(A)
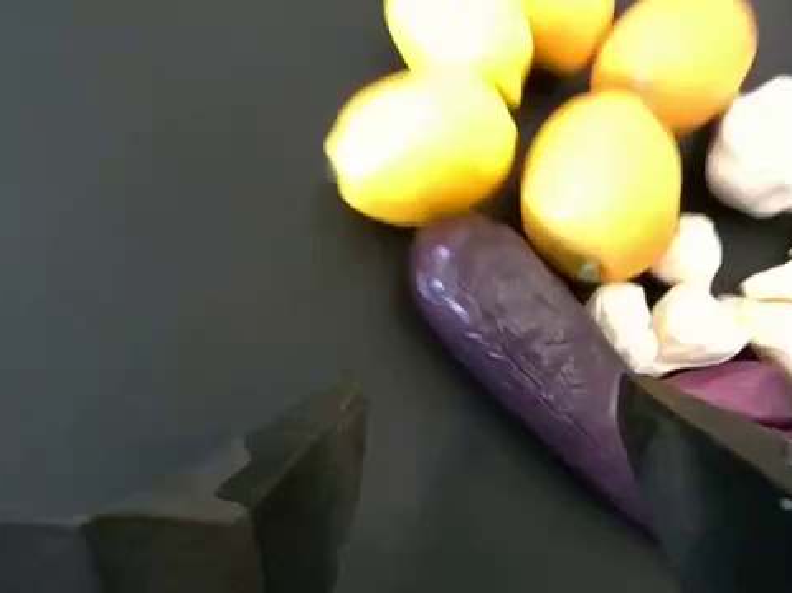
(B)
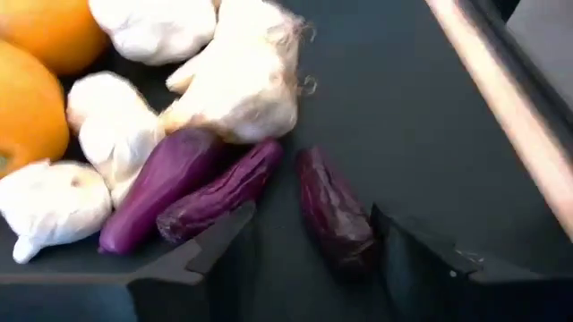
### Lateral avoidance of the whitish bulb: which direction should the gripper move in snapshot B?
right

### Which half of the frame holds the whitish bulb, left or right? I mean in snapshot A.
right

